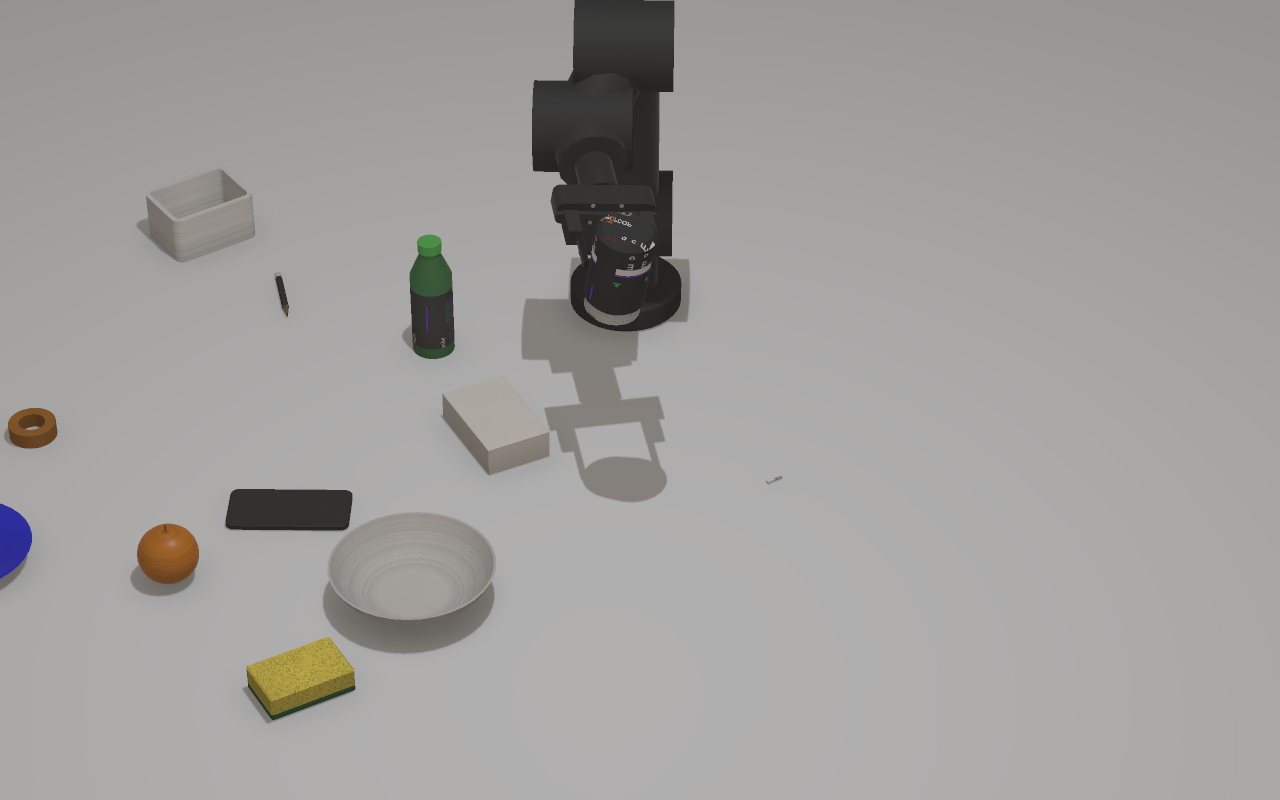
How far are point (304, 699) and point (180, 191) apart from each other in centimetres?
99.9

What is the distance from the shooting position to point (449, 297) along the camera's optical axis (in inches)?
155.07

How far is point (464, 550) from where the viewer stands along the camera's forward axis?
11.929 feet

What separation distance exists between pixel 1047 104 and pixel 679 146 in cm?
53.8

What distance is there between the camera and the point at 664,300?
13.206 ft

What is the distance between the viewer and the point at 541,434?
3792 millimetres

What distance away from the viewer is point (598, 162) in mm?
3672

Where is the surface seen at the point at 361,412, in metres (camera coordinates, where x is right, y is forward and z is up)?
(-0.345, 3.888, -0.015)

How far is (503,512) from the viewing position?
373.0 cm

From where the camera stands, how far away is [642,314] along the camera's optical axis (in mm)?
4012

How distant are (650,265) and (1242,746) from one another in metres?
0.843

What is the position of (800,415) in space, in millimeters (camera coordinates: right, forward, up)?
(198, 3886, -19)

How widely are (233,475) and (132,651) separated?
13.03 inches

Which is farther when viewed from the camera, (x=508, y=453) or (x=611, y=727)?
(x=508, y=453)

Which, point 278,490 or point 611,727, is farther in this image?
point 278,490

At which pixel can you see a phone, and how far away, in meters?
[289, 509], 3.720 meters

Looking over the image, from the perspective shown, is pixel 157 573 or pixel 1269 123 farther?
pixel 1269 123

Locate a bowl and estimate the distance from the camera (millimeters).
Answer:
(412,568), 3640 millimeters

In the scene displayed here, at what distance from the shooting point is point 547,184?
430.7 centimetres
